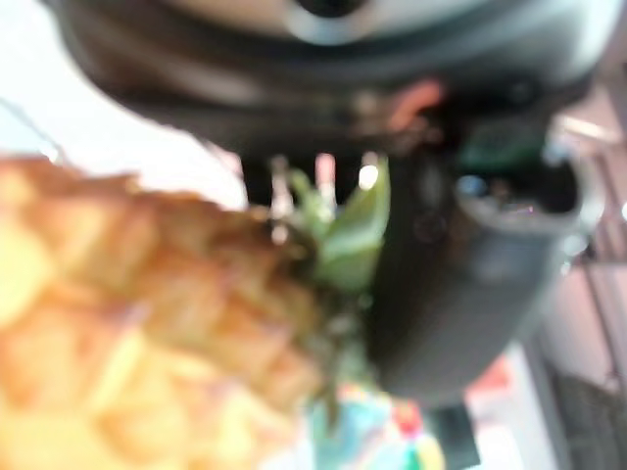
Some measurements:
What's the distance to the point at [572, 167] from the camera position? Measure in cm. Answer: 4.8 centimetres
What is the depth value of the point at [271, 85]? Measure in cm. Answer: 4.9 centimetres
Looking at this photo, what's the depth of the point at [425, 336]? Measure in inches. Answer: 2.4 inches
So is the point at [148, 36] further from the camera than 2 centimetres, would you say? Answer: Yes
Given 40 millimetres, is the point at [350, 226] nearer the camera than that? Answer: No
